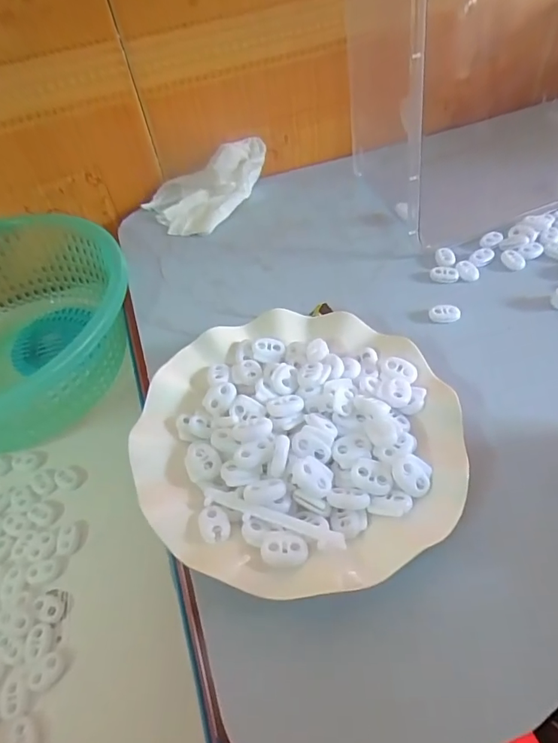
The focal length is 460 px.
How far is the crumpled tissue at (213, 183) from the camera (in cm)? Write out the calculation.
Endpoints: (166, 226), (263, 140)
Physical span ≈ 12.6 cm
Span in the image = sqrt((263 - 166)^2 + (226 - 140)^2) = 130 px
Distance from the camera = focal length * physical span / span in the image = 460 * 12.6 / 130 = 44.6 cm
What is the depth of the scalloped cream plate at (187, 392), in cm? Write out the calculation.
Endpoints: (129, 457), (469, 459)
Physical span ≈ 19.8 cm
Span in the image = sqrt((469 - 129)^2 + (459 - 457)^2) = 340 px
Distance from the camera = focal length * physical span / span in the image = 460 * 19.8 / 340 = 26.8 cm
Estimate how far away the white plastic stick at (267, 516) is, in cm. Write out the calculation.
Endpoints: (203, 492), (346, 546)
Physical span ≈ 7.5 cm
Span in the image = sqrt((346 - 203)^2 + (546 - 492)^2) = 153 px
Distance from the camera = focal length * physical span / span in the image = 460 * 7.5 / 153 = 22.5 cm
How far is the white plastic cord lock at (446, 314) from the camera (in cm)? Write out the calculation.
Endpoints: (428, 314), (461, 314)
Physical span ≈ 2.5 cm
Span in the image = 461 - 428 = 33 px
Distance from the camera = focal length * physical span / span in the image = 460 * 2.5 / 33 = 34.8 cm
